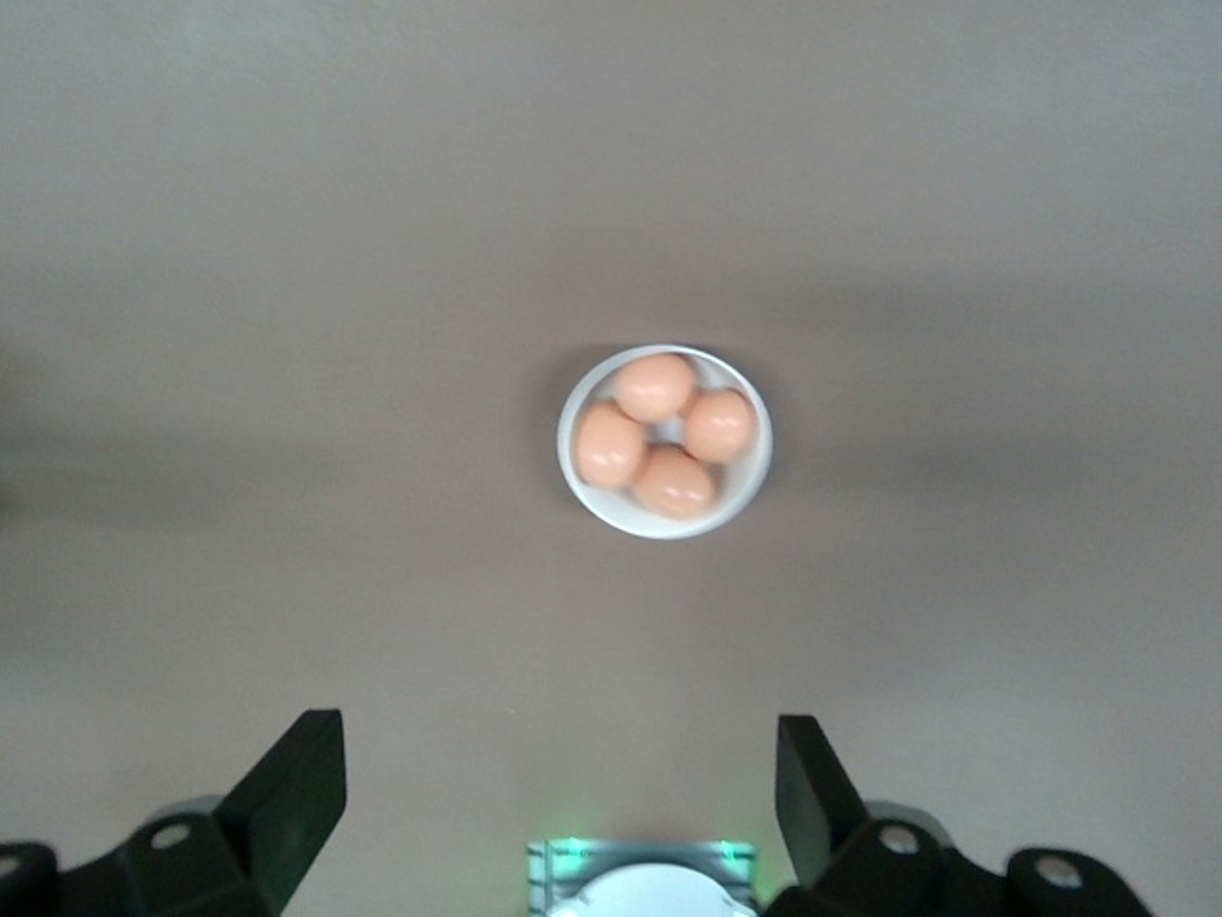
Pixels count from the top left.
Q: Is the 2cm opening of the gripper wide enough for the orange-brown egg at (608, 444)? (Y/N)
A: N
Q: In the camera's frame, what displacement brings the orange-brown egg at (608, 444) to where the white bowl at (739, 478) is? Give left/right, up/down and forward/back.
A: 7.8cm right, 2.0cm down, 2.1cm forward
